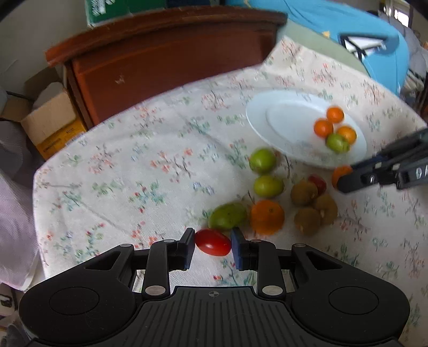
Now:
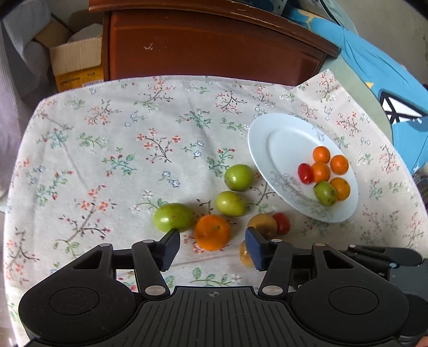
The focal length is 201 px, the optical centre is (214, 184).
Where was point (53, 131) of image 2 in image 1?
[63, 195]
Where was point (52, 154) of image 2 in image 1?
[73, 216]
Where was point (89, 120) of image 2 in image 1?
[94, 169]
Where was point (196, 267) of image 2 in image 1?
hidden
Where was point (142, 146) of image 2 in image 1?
[160, 171]
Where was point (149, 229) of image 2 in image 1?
hidden
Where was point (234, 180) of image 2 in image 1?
[260, 164]
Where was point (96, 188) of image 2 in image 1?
[136, 228]
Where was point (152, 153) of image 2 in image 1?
[173, 172]
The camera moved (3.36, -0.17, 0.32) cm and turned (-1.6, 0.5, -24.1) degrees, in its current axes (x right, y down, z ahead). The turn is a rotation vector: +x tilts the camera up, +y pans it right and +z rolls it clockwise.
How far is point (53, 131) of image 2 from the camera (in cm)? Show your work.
Same point in image 1: (63, 195)
Lens distortion: too large to triangulate
Depth ~ 20.0 cm
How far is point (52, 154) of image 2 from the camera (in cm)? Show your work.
Same point in image 1: (73, 216)
Lens distortion: too large to triangulate
Depth ~ 18.4 cm
